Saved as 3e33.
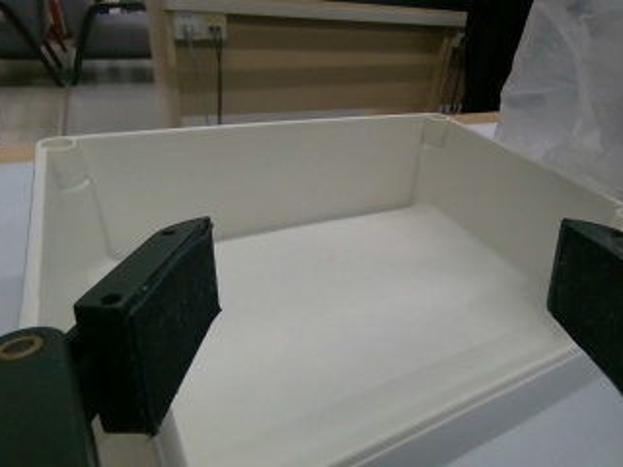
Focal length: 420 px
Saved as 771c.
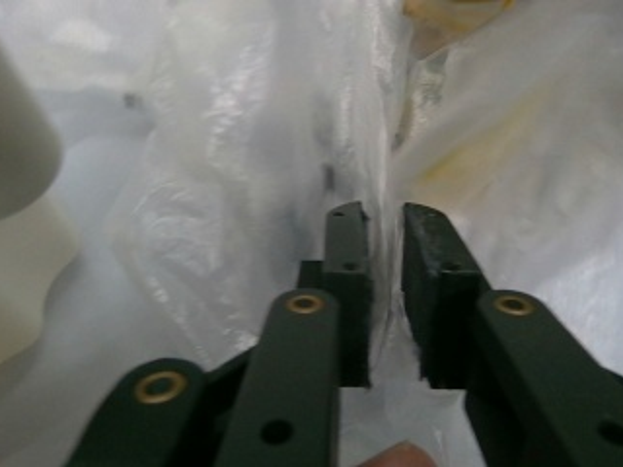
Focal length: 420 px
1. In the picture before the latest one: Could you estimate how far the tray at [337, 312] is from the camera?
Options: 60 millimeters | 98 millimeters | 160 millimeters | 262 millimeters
262 millimeters
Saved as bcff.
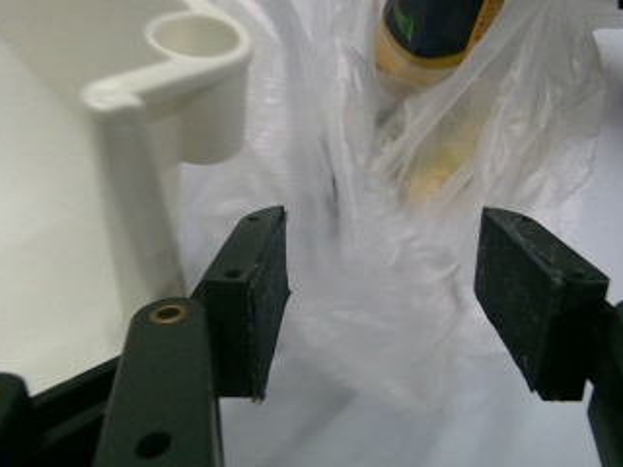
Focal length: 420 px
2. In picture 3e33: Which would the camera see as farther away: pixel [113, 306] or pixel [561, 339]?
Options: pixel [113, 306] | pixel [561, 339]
pixel [561, 339]
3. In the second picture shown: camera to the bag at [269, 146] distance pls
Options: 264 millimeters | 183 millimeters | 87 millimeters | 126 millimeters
126 millimeters
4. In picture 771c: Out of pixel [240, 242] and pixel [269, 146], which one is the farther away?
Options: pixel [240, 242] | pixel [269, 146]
pixel [269, 146]
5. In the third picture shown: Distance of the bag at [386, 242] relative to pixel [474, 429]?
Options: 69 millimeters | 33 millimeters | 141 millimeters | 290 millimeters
69 millimeters
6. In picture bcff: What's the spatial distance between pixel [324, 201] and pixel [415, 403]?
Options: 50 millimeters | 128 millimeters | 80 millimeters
80 millimeters
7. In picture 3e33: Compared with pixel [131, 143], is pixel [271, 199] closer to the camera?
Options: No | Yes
No
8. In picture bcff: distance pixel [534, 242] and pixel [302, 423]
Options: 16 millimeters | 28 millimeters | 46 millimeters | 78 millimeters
78 millimeters
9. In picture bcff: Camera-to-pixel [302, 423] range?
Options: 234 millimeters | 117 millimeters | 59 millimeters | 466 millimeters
117 millimeters
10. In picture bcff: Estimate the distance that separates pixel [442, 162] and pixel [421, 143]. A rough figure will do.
13 millimeters.
